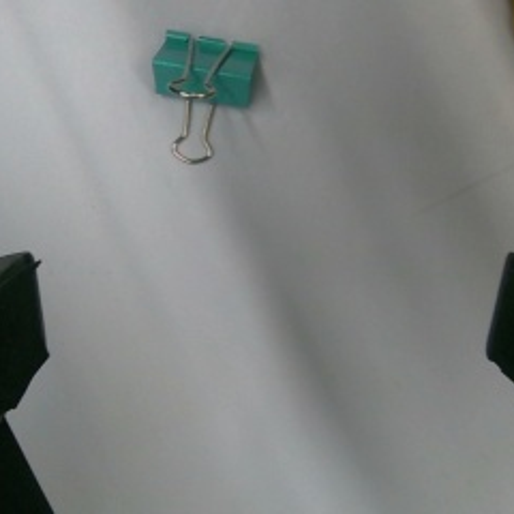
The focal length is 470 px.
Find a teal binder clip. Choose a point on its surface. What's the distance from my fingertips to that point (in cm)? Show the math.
Where the fingertips would meet: at (263, 284), depth ≈ 11.2 cm
Teal binder clip: at (202, 67), depth ≈ 19.2 cm
Forward = object depth − fingertip depth = 19.2 − 11.2 = 8.0 cm
Right of the fingertips ≈ -1.9 cm
Down from the fingertips ≈ -8.5 cm
Total distance = √(forward² + right² + down²) = √(8.0² + (-1.9)² + (-8.5)²) = 11.8 cm
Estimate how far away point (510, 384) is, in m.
0.21
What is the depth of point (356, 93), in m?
0.21
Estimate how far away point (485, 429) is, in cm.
21.4
